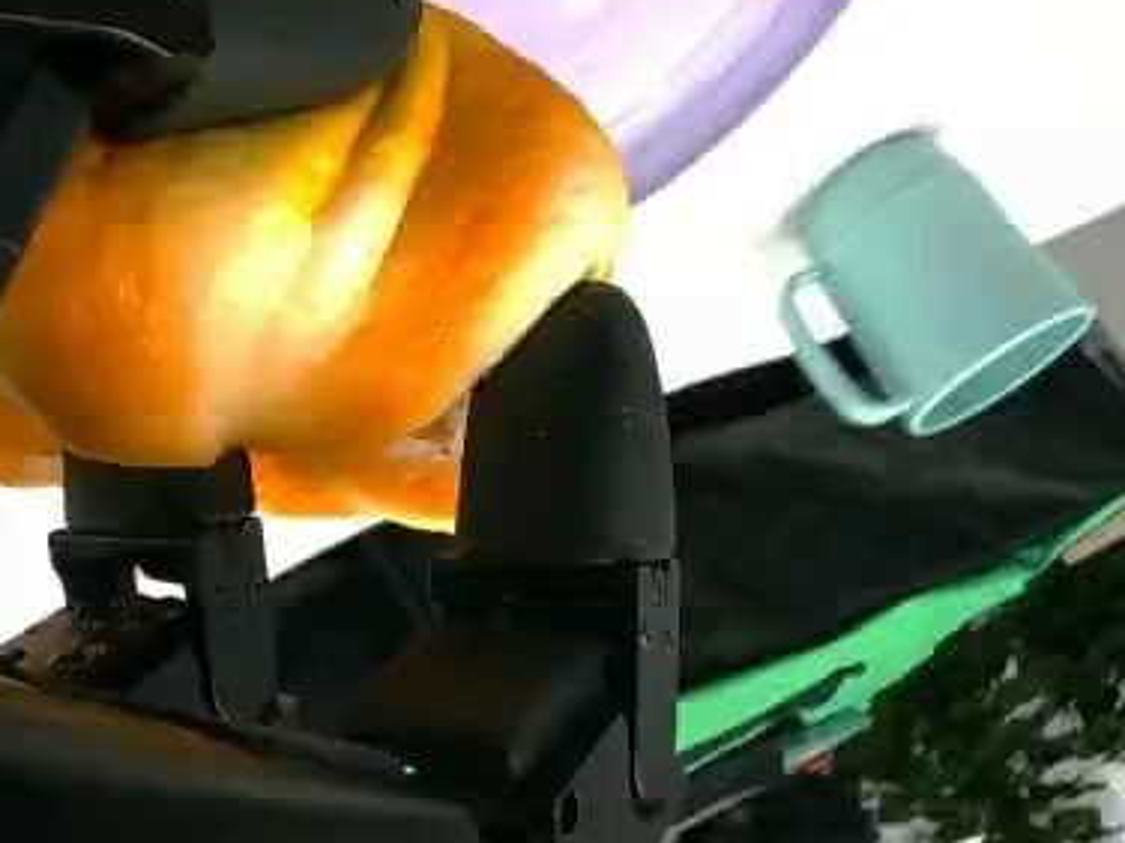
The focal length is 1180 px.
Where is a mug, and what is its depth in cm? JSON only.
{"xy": [958, 309], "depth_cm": 41.6}
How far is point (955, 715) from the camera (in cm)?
394.6
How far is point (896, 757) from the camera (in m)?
4.085
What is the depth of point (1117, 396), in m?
1.024
